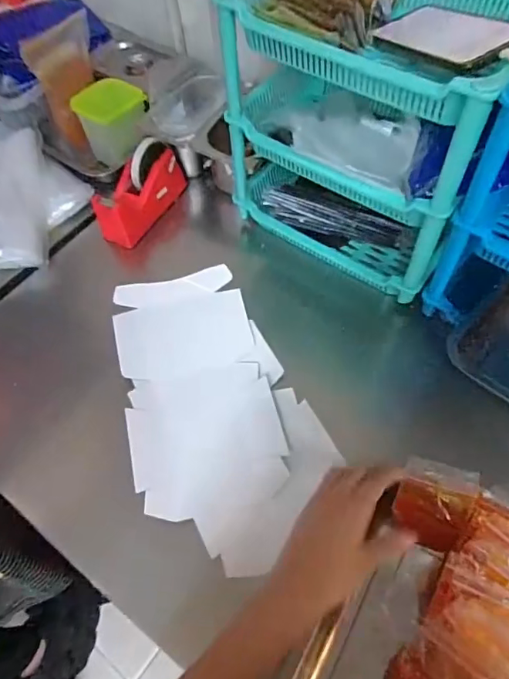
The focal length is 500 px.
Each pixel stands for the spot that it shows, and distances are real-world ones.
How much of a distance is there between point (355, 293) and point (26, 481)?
59.8 centimetres

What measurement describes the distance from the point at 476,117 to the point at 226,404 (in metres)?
0.40

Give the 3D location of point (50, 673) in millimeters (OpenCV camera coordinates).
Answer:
(-452, 739, 1103)

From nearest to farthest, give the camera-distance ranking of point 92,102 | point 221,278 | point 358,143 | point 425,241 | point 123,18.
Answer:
1. point 425,241
2. point 358,143
3. point 221,278
4. point 92,102
5. point 123,18

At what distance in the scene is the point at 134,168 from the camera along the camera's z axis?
753 mm

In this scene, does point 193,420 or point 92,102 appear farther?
point 92,102

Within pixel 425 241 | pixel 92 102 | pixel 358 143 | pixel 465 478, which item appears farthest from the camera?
pixel 92 102

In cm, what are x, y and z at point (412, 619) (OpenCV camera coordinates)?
(15.8, 28.2, 50.0)

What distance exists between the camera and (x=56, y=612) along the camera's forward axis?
43.97 inches

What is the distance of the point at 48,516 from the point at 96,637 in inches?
22.41

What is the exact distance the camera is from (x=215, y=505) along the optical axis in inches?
21.66

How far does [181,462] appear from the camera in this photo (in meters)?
0.57

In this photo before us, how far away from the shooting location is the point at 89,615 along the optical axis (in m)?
1.17

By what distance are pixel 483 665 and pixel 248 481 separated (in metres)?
0.27

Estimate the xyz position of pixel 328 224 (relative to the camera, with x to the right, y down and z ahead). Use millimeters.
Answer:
(111, -172, 742)

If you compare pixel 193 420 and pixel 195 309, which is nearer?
pixel 193 420

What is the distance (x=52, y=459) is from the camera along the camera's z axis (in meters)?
0.81

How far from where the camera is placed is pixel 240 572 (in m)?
0.52

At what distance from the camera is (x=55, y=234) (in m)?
0.77

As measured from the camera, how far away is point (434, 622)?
460 mm

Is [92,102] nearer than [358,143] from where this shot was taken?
No

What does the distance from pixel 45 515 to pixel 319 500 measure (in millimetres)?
548

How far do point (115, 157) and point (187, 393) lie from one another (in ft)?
1.43
